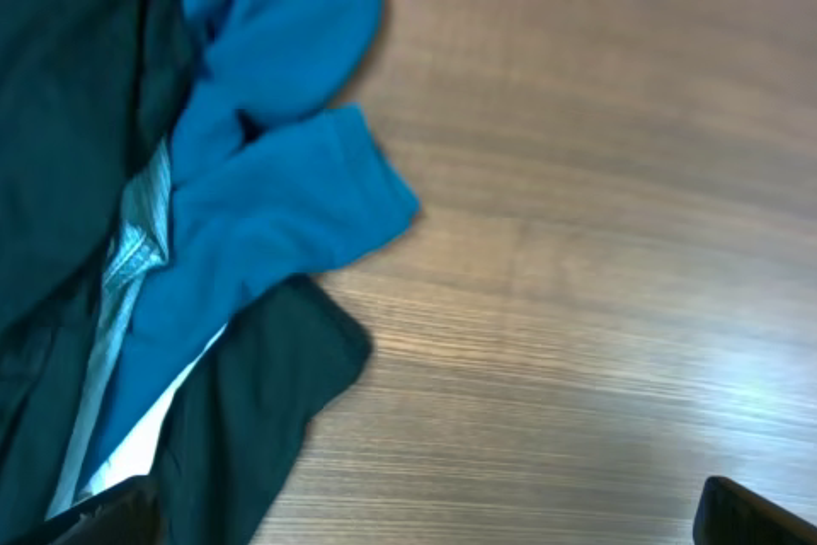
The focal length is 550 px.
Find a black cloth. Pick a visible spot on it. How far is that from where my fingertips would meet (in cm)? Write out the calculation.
Where the fingertips would meet: at (428, 503), depth ~ 9.5 cm
Black cloth: at (286, 358), depth ~ 31.2 cm
Forward = object depth - fingertip depth = 31.2 - 9.5 = 21.7 cm
Right of the fingertips ~ -8.2 cm
Down from the fingertips ~ -0.5 cm
Distance = sqrt(forward**2 + right**2 + down**2) = sqrt(21.7**2 + (-8.2)**2 + (-0.5)**2) = 23.2 cm
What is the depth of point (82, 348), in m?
0.26
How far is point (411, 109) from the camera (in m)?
0.36
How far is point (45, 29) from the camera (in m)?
0.27
